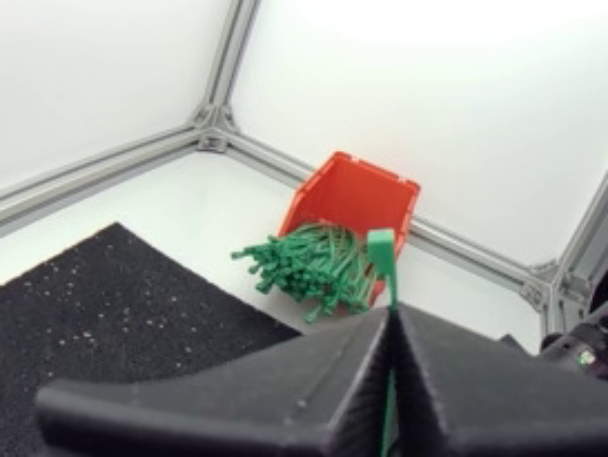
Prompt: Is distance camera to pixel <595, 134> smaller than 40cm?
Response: nope

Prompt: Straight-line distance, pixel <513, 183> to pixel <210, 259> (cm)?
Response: 50.5cm

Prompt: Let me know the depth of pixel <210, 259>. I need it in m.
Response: 0.655m

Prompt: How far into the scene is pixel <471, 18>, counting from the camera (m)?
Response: 0.722m

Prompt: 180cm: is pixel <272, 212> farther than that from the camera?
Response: nope

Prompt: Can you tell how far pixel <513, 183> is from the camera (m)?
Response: 0.792m

